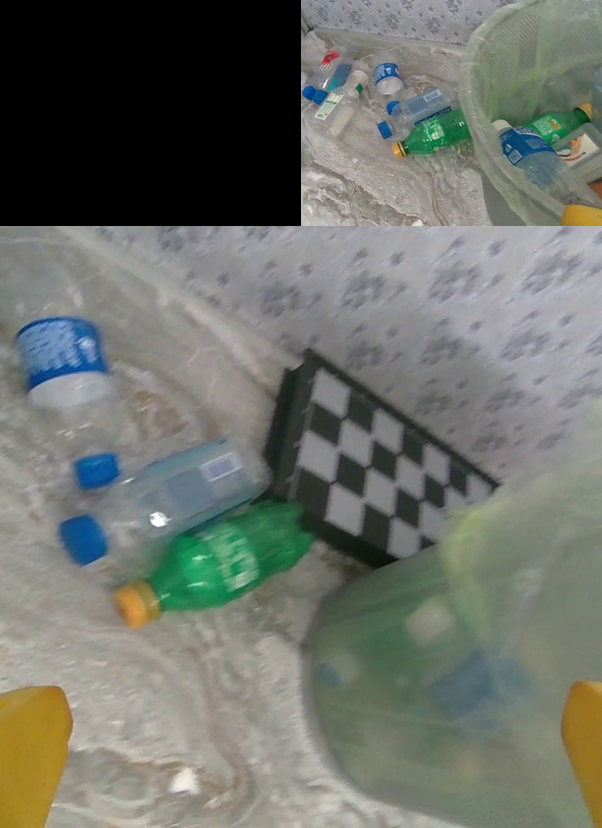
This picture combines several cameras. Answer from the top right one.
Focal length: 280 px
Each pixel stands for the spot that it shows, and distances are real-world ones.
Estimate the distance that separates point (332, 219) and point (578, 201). about 0.389 m
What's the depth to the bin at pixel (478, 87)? about 0.241 m
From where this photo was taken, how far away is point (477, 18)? about 0.637 m
